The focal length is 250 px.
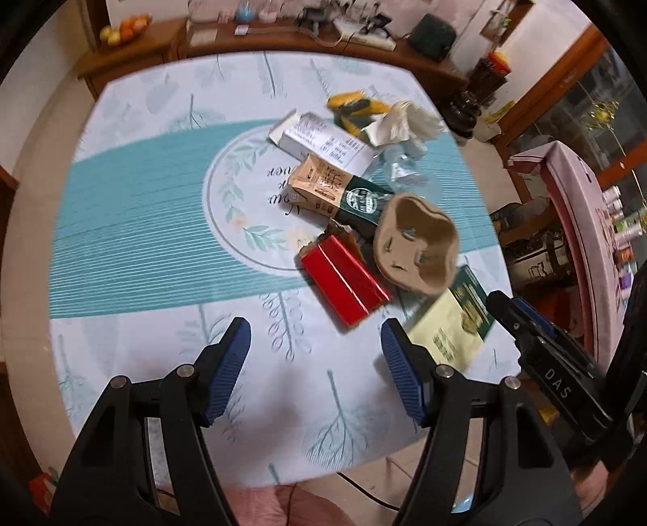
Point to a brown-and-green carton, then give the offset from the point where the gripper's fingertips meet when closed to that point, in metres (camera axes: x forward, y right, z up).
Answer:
[344, 194], offset (0.122, 0.028, 0.099)

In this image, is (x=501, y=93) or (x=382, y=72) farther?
(x=501, y=93)

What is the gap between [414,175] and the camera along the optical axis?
32.3cm

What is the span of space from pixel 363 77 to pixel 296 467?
61.7 centimetres

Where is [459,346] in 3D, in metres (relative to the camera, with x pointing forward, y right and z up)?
(0.235, 0.160, -0.101)

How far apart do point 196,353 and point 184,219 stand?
0.14m

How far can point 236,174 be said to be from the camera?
10.83 inches

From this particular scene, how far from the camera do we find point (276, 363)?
227mm

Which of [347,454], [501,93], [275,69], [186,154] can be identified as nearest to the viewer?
[347,454]

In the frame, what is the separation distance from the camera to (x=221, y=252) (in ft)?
0.81

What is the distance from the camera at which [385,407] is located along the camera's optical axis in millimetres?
232

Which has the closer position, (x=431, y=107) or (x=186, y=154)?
(x=186, y=154)

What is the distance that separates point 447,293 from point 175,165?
36.1 cm

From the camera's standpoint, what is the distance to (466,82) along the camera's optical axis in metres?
1.24

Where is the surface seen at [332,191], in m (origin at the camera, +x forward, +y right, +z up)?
(0.252, 0.015, 0.067)

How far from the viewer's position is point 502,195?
1478 mm

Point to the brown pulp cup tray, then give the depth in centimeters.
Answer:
[417, 243], 27.2 centimeters

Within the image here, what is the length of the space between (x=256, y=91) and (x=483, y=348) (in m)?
0.51

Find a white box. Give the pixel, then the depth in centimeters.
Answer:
[324, 142], 28.3 centimeters

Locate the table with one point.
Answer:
[142,227]

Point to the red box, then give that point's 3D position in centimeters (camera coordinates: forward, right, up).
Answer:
(344, 279), at (22.8, 2.4, -2.2)

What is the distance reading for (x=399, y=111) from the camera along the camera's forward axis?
0.26 m
